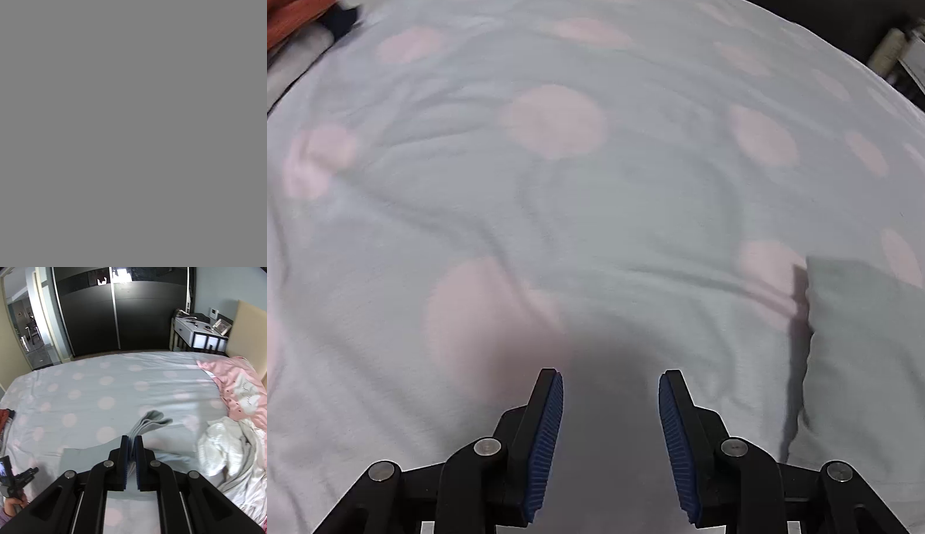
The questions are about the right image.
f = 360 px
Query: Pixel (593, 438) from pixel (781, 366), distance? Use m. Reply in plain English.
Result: The segment joining pixel (593, 438) and pixel (781, 366) has a length of 0.112 metres.
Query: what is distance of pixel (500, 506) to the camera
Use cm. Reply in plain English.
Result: The z-distance from the camera to pixel (500, 506) is 6.3 centimetres.
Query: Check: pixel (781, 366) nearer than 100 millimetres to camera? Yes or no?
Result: No
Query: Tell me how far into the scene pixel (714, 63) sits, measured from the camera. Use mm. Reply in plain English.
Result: In this image, the depth of pixel (714, 63) is roughly 317 millimetres.
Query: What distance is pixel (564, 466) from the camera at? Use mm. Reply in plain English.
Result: Pixel (564, 466) lies at roughly 139 millimetres from the camera.
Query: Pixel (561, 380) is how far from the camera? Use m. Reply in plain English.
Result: From the lens, pixel (561, 380) is about 0.117 metres away.
